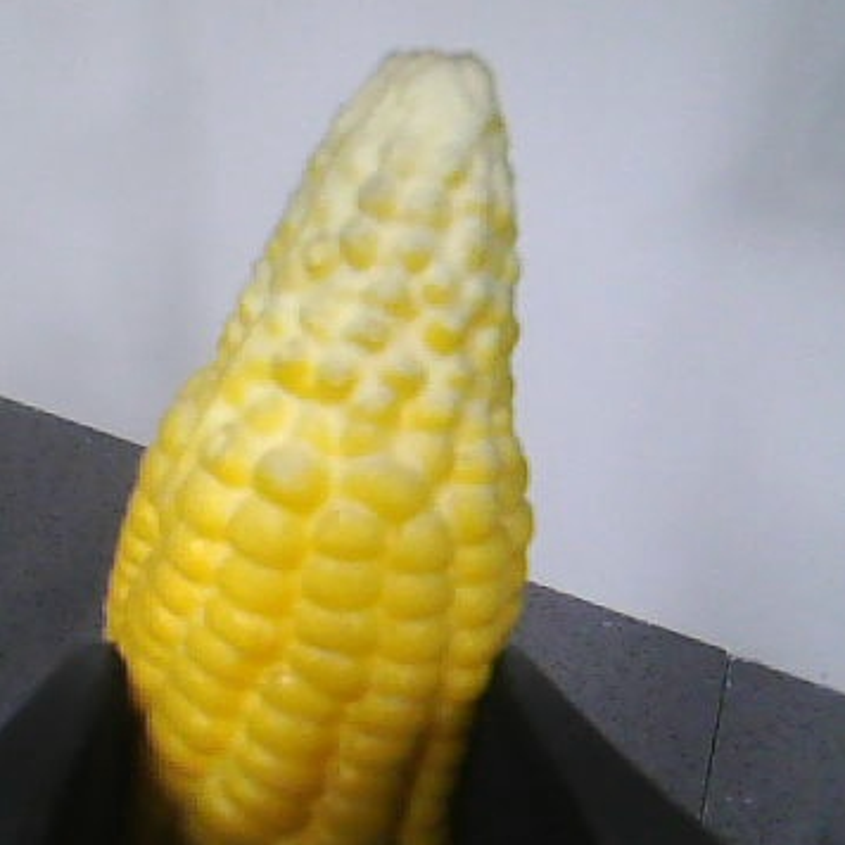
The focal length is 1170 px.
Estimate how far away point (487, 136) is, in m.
0.097
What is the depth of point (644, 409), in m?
0.561
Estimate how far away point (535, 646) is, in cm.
62.3
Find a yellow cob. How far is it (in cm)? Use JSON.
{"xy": [314, 604], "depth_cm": 9.6}
